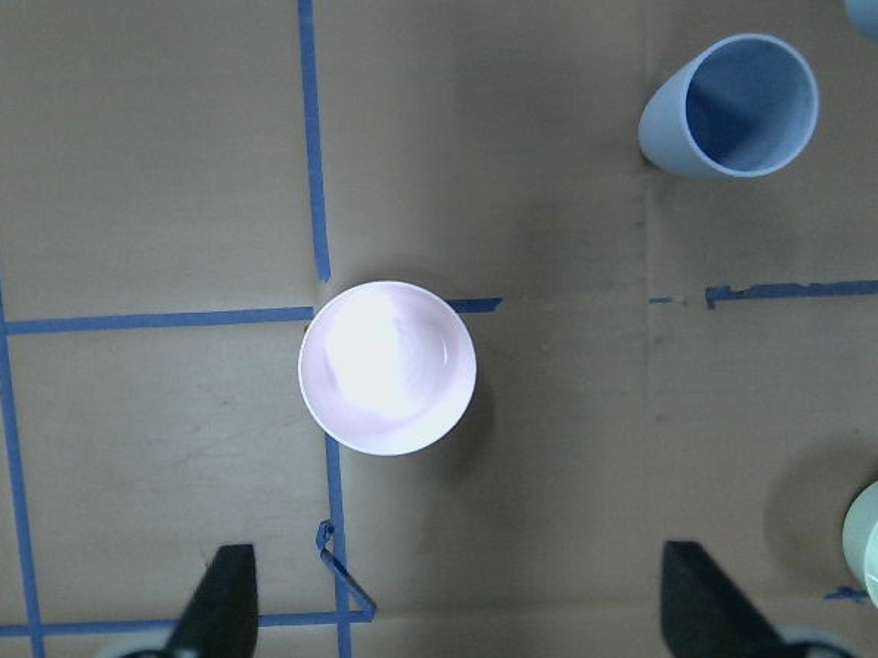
Question: Tell me the along-axis distance from the gripper's tips to the cup at <735, 112>.
Answer: 30.4 cm.

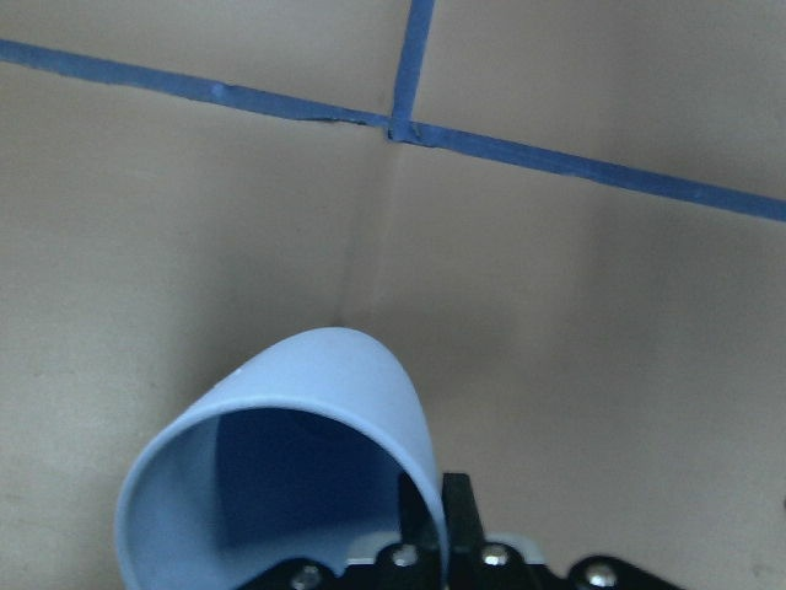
Question: Tell me the along-axis distance from the gripper's tips to the cup.
Answer: 5.0 cm.

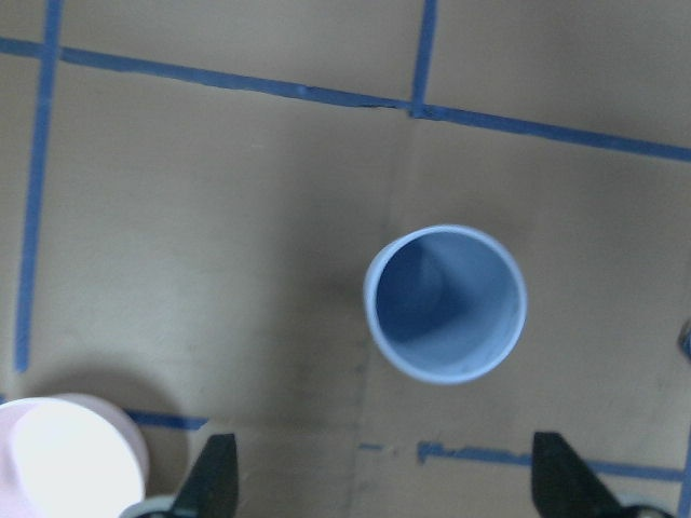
Question: Tell me the along-axis distance from the gripper's tips to the cup at <445, 288>.
Answer: 19.0 cm.

